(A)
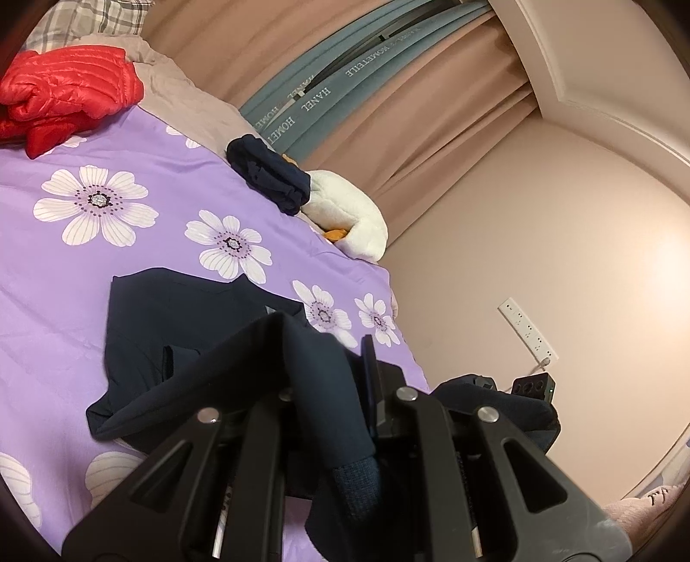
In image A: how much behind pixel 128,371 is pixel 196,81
748 millimetres

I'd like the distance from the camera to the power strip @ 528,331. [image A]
1058 millimetres

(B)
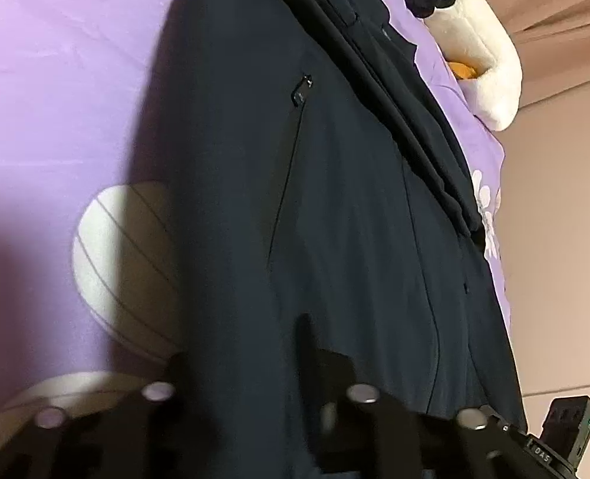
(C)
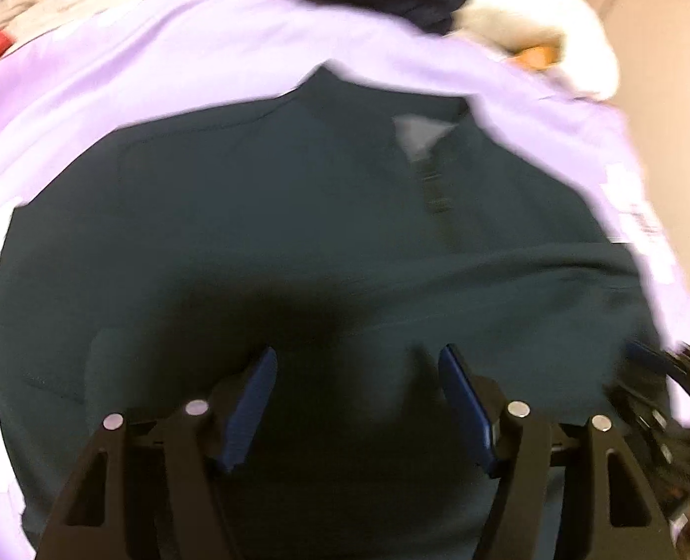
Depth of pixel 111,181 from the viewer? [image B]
107 millimetres

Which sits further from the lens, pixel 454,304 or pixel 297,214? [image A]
pixel 454,304

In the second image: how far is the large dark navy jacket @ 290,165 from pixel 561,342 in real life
1296 millimetres

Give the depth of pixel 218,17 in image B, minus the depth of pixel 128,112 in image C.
-28 millimetres

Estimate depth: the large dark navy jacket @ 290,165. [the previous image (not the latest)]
182 millimetres

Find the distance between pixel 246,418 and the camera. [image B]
76 millimetres

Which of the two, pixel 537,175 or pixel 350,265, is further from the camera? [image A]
pixel 537,175

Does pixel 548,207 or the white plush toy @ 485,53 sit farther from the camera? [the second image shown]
pixel 548,207

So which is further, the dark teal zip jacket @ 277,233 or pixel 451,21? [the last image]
pixel 451,21

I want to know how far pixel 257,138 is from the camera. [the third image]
178 millimetres

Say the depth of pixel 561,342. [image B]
978 millimetres

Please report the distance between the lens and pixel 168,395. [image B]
78 millimetres

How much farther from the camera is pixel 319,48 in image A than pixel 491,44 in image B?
258 millimetres

